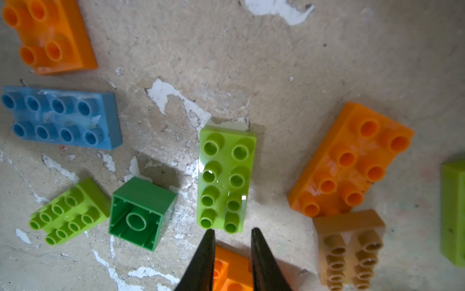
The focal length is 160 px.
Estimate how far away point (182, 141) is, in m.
0.104
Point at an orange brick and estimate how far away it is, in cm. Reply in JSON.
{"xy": [365, 140], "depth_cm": 8.0}
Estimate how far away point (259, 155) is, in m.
0.101
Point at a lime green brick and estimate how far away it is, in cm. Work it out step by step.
Location: (226, 154)
Endpoints: (198, 176), (249, 184)
Apparent span = √((249 − 198)² + (184 − 176)²) = 52 px
Actual span ≈ 3.0 cm
Depth = focal length × actual span ÷ apparent span = 160 × 3.0 ÷ 52 = 9.2 cm
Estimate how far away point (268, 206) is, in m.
0.112
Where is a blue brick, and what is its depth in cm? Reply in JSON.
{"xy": [57, 116], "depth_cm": 9.8}
